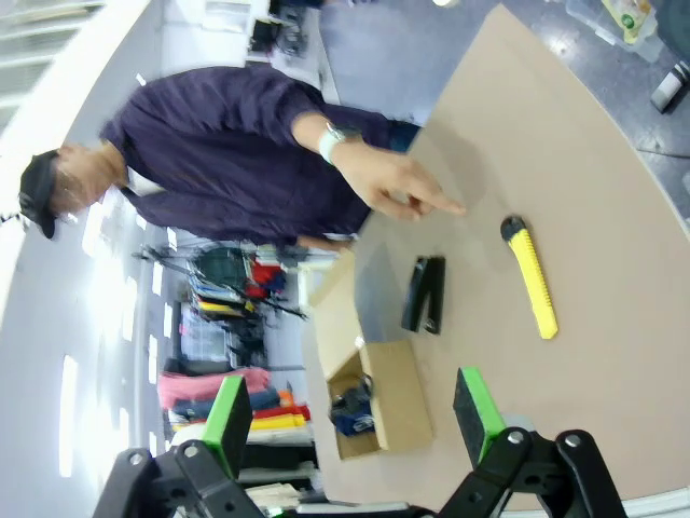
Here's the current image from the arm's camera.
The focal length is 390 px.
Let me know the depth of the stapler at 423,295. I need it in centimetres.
56.1 cm from the camera.
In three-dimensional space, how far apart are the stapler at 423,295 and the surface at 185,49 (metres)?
Around 4.471 m.
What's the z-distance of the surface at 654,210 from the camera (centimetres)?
That's 26.1 cm.
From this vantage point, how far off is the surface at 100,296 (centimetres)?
About 389.4 cm from the camera.
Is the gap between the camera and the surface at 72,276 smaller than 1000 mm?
no
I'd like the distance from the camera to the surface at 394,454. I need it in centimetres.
The surface at 394,454 sits about 70.2 cm away.
